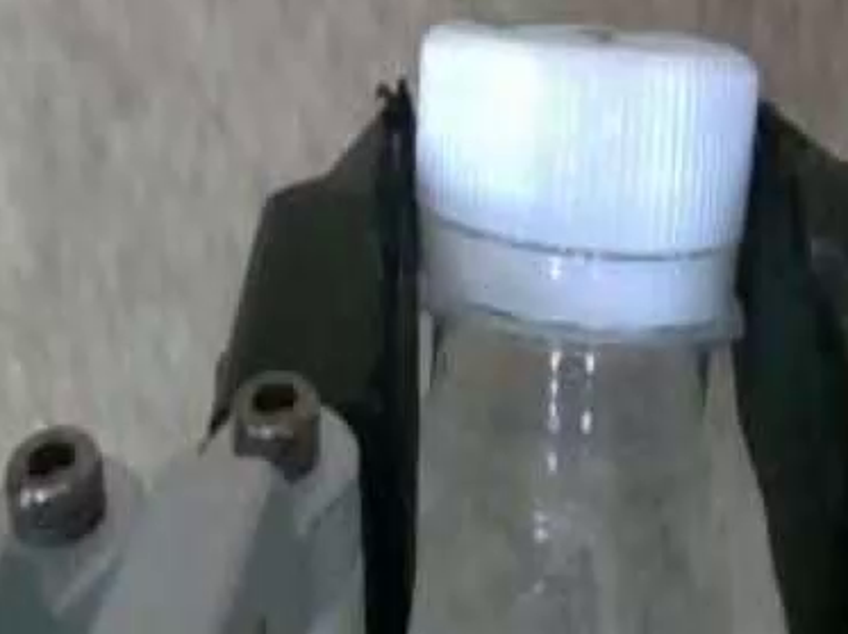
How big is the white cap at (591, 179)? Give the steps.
True size ≈ 3.4 cm
Edge pixels: (416, 164), (744, 193)
Size in the image = √((744 - 416)² + (193 - 164)²) = 329 px
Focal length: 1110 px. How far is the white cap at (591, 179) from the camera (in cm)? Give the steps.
Depth = focal length × true size / size in the image = 1110 × 3.4 / 329 = 11.5 cm
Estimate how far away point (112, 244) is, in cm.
14.9
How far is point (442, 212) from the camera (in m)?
0.116
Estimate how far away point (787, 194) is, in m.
0.109
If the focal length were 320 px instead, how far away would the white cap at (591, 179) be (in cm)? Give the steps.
Depth = focal length × true size / size in the image = 320 × 3.4 / 329 = 3.3 cm
